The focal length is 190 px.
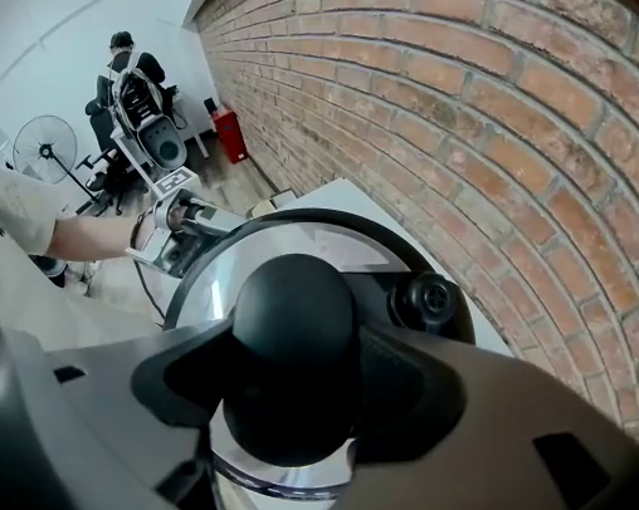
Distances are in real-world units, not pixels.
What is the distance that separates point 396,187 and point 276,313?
439mm

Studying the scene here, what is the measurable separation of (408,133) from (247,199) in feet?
4.65

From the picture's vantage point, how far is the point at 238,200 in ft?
4.84

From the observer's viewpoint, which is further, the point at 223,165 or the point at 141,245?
the point at 223,165

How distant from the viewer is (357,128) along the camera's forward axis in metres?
0.42

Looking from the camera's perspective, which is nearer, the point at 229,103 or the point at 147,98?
the point at 147,98

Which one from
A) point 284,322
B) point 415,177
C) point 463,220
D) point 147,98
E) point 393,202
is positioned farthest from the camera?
point 147,98

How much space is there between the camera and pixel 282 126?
74.3cm

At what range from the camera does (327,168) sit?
64.6 cm

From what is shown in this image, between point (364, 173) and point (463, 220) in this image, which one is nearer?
point (463, 220)

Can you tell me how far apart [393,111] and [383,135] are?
2.42 inches

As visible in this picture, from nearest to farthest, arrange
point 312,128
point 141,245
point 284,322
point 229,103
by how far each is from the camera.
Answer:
point 284,322, point 141,245, point 312,128, point 229,103

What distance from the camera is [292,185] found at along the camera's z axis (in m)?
1.07

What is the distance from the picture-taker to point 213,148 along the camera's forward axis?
1.87 metres

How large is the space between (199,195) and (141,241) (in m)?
0.11

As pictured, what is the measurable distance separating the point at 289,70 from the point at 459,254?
28.82 inches

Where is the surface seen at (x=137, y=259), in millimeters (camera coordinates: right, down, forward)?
(-236, 13, 186)

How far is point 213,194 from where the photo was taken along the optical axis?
1524 mm

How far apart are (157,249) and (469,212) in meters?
0.50

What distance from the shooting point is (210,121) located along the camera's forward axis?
5.985ft

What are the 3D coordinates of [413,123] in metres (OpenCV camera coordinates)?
(0.185, -0.240, 0.296)

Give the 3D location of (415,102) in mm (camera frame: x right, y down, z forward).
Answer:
(182, -264, 263)

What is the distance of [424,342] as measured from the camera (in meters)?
0.07
